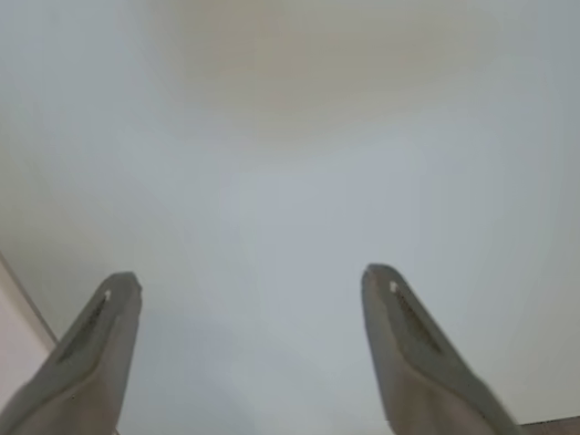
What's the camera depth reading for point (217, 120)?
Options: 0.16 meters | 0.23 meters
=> 0.23 meters
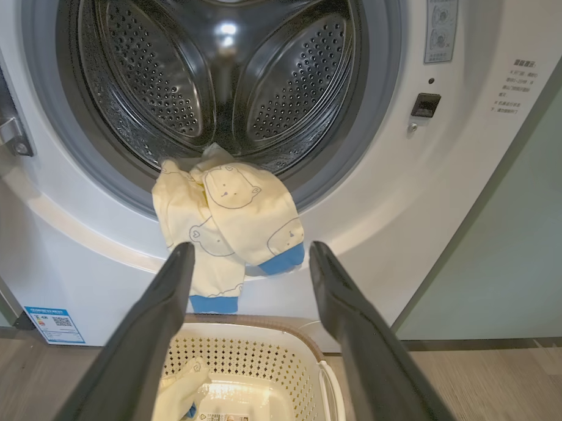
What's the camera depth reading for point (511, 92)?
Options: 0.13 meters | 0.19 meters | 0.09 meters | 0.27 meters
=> 0.27 meters
